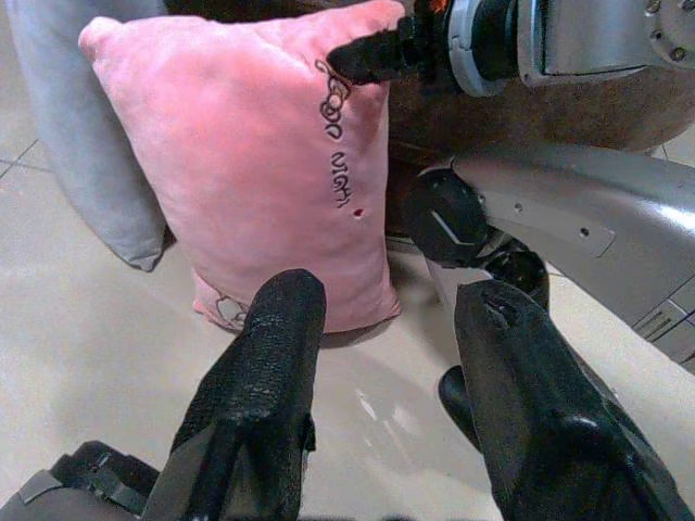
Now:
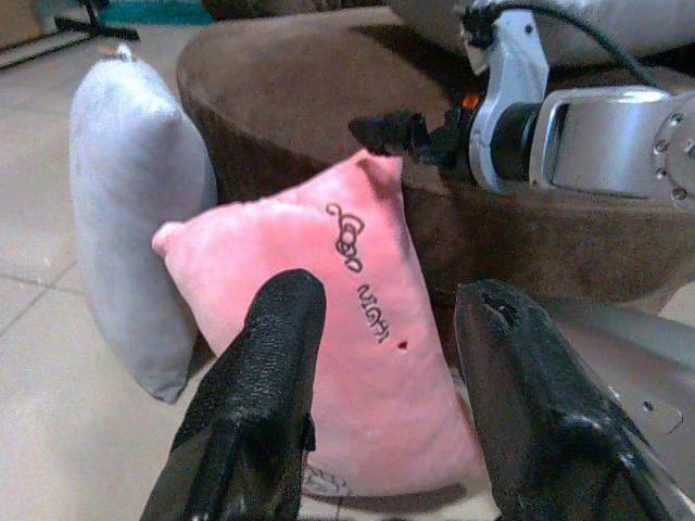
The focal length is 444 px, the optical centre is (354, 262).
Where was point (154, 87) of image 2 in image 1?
out of view
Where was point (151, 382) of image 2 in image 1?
[126, 251]
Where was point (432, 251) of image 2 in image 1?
[399, 100]
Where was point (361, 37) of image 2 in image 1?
out of view
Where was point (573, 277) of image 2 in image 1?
[540, 129]
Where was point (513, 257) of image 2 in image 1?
[479, 106]
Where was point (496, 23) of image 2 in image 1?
out of view
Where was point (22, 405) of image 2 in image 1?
out of view
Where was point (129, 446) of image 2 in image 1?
[110, 309]
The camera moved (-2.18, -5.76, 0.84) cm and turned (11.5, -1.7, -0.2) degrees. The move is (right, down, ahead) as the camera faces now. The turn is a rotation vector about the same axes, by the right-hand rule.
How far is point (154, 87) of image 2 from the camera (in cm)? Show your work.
Same point in image 1: out of view, so can't triangulate
Depth ~ 45.9 cm
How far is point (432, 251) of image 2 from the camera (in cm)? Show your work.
Same point in image 1: (399, 100)
Lens distortion: small
Corrected for the turn = (399, 100) rotated by (-11.5, 1.7, 0.2) degrees = (410, 195)
Parallax in y = 195 - 251 = -56 px
Pixels from centre = 195 - 262 = -67 px
Depth = (focal length * move down - pixels from centre * move ahead) / parallax = (444 * (-5.76) - (-67) * 0.84) / (-56) = (-2557.44 - (-56.28)) / (-56) = -2501.16 / (-56) = 44.7 cm
